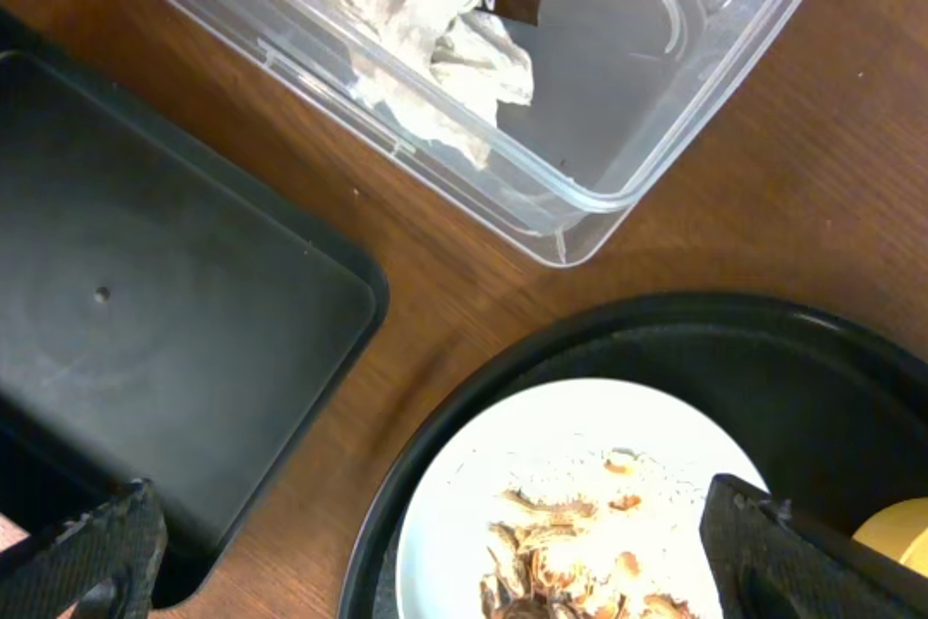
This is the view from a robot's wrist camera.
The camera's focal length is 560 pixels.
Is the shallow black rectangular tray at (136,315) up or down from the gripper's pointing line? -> down
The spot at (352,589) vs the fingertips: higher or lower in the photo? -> lower
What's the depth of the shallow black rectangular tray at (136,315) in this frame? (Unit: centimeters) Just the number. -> 29.2
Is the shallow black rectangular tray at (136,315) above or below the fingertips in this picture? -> above
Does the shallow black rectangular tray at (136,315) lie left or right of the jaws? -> left
